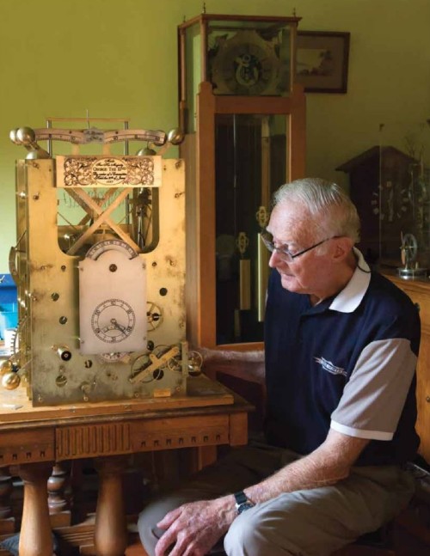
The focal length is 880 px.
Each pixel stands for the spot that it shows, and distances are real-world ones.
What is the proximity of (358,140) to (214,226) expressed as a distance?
0.91 m

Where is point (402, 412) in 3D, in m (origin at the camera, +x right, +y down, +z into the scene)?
(0.44, 0.31, 2.06)

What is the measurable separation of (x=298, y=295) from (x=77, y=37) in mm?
1490

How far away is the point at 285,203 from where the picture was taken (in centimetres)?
212

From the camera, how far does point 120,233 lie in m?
2.15

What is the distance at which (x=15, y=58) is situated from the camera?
10.4 ft

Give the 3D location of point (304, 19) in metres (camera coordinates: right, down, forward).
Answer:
(0.35, -1.01, 3.44)

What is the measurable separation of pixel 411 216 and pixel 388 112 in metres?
0.45

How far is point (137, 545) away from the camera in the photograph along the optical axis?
2.59 metres

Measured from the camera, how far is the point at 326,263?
2.11 metres

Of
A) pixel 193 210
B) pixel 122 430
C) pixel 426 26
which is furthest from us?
pixel 426 26

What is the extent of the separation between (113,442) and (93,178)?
633mm

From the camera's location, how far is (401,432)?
206 cm

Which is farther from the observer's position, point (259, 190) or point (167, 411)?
point (259, 190)

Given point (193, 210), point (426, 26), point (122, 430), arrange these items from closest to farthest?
point (122, 430) → point (193, 210) → point (426, 26)

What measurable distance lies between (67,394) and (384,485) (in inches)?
30.9

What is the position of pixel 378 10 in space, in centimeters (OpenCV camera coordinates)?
(66, -108, 355)

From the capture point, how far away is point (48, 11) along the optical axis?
3182 mm

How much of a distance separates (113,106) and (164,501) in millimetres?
1645

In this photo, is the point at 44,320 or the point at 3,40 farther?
the point at 3,40

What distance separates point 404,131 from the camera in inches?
144

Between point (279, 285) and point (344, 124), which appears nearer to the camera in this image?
point (279, 285)

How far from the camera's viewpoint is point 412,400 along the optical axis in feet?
6.83
